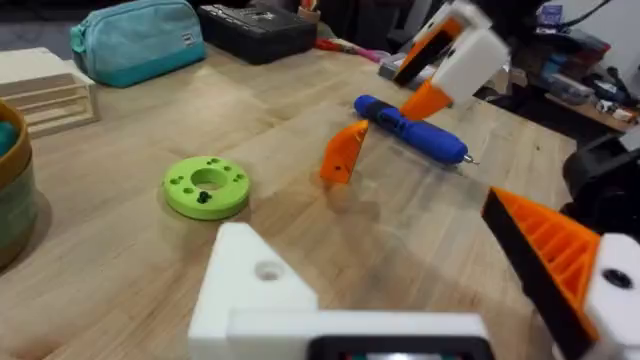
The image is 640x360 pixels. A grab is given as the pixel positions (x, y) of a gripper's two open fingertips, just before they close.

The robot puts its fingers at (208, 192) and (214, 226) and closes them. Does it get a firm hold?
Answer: Yes

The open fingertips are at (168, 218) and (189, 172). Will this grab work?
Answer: No

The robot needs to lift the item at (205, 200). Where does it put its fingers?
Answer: [[153, 194], [206, 189]]

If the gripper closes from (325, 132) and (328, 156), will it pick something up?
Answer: No

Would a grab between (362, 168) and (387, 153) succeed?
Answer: No

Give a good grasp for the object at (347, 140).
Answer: [[317, 134], [375, 151]]

